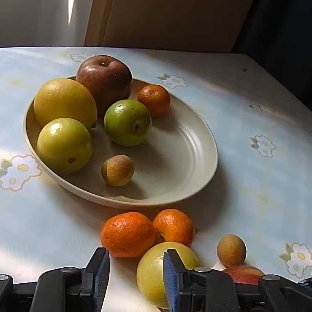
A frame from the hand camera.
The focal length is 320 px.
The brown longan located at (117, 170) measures 3 centimetres across.
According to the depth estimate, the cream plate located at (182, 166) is 33 centimetres from the camera.
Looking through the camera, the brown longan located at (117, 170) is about 27 centimetres away.
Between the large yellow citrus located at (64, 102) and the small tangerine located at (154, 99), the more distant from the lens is the small tangerine.
